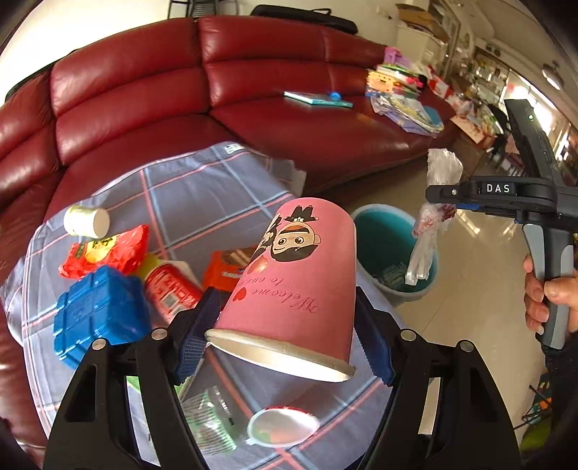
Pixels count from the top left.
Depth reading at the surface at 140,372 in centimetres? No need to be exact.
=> Roughly 5cm.
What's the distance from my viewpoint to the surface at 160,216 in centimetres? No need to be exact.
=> Roughly 34cm.
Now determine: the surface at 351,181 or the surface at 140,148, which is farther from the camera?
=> The surface at 351,181.
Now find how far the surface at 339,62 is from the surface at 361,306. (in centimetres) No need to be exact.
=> Roughly 149cm.
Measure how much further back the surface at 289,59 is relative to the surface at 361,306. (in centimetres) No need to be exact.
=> Roughly 81cm.
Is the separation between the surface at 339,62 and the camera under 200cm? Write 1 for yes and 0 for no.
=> 1
